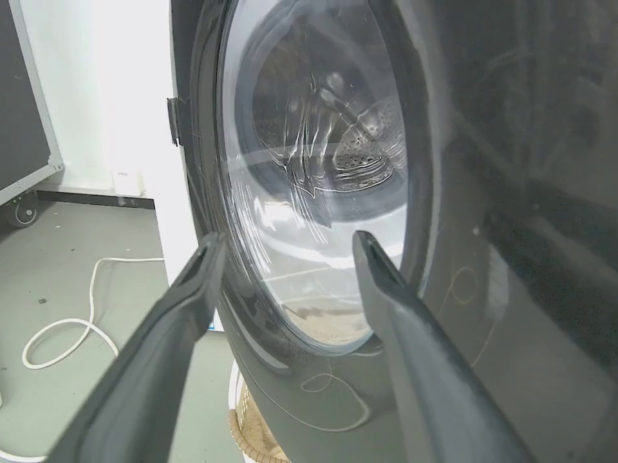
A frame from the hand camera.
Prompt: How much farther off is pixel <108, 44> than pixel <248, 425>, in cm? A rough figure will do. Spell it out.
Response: Forty centimetres

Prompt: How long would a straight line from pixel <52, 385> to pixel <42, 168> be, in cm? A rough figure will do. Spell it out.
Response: Seventy-six centimetres

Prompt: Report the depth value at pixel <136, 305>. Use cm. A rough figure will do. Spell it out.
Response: Seventy-four centimetres

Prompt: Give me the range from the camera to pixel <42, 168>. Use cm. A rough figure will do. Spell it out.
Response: Ninety-seven centimetres

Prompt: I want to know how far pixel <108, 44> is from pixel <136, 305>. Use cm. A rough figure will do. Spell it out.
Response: Seventy-five centimetres

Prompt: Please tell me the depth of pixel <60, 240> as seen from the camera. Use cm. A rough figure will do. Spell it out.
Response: Ninety-four centimetres

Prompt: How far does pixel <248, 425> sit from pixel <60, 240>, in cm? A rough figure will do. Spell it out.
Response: Eighty-nine centimetres

